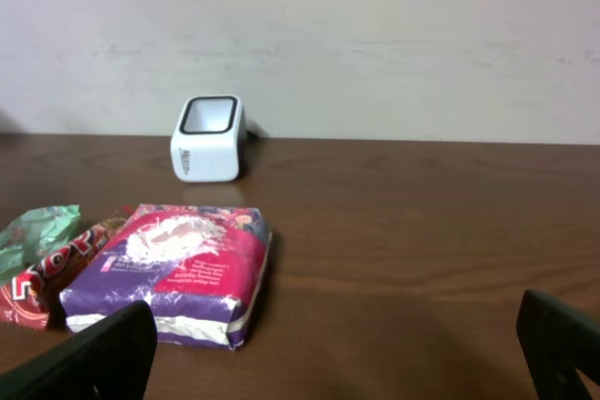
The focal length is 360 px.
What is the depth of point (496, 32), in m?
0.51
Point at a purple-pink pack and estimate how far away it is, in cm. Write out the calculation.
Position in the image: (171, 272)
Edges: (89, 263), (261, 280)
Apparent size = sqrt((261 - 89)^2 + (280 - 263)^2) = 173 px
True size ≈ 13.2 cm
Depth = focal length * true size / apparent size = 360 * 13.2 / 173 = 27.5 cm
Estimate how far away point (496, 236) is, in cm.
38.2
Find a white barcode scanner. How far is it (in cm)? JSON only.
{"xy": [208, 137], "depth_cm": 46.9}
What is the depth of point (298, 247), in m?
0.38
